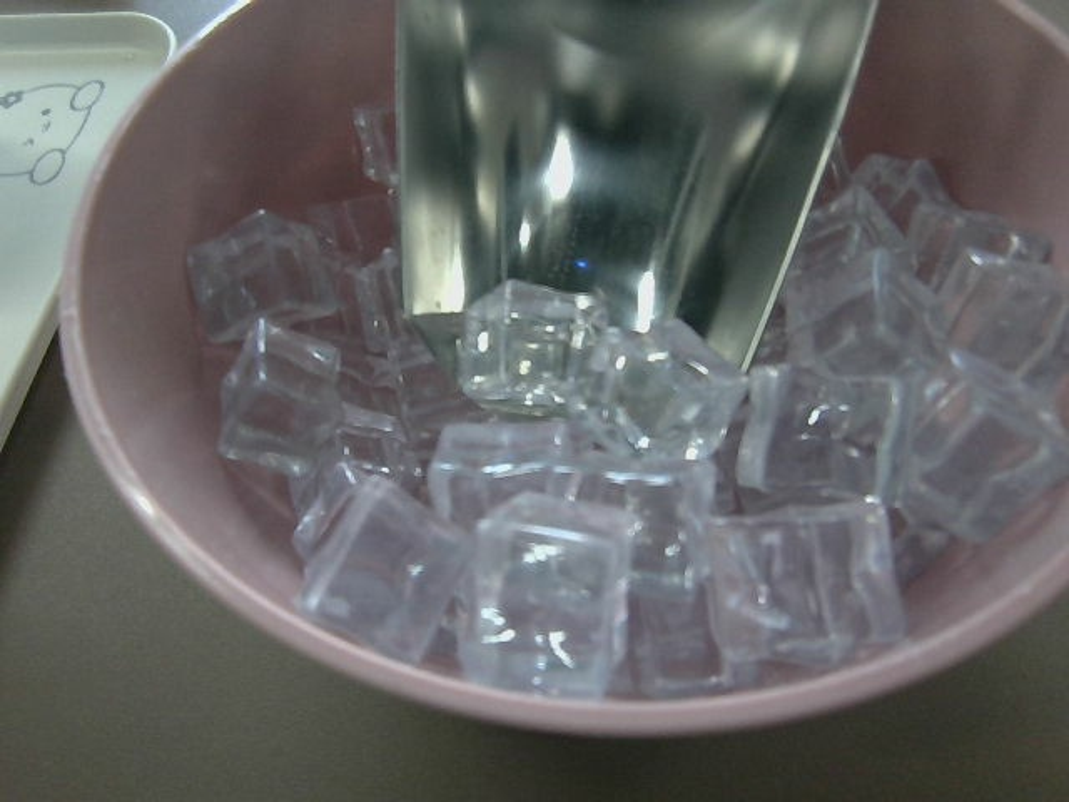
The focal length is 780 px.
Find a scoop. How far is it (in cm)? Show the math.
Location: (628, 151)
Endpoints: (400, 183), (817, 183)
Apparent size = 817 - 400 = 417 px
Actual size ≈ 9.5 cm
Depth = focal length × actual size / apparent size = 780 × 9.5 / 417 = 17.8 cm
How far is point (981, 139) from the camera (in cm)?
17.7
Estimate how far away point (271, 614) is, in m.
0.104
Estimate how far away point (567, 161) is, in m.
0.180
